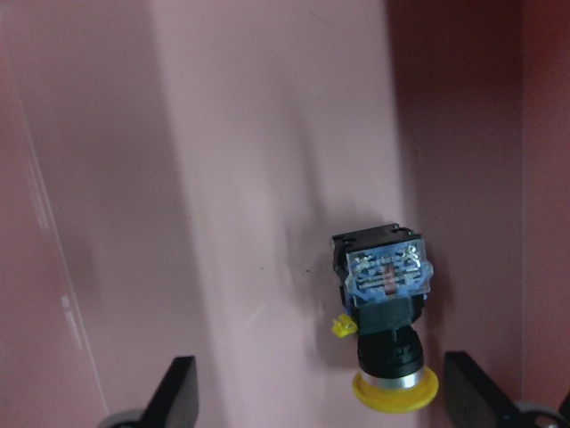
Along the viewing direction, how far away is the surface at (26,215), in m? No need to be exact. It's roughly 0.17 metres from the lens.
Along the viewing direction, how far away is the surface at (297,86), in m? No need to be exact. It's roughly 0.18 metres from the lens.
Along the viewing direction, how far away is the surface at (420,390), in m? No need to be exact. It's roughly 0.18 metres from the lens.
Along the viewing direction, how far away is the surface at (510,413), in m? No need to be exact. It's roughly 0.11 metres from the lens.
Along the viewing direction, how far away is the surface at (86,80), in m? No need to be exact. It's roughly 0.17 metres from the lens.
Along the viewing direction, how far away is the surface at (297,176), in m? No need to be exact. It's roughly 0.19 metres from the lens.
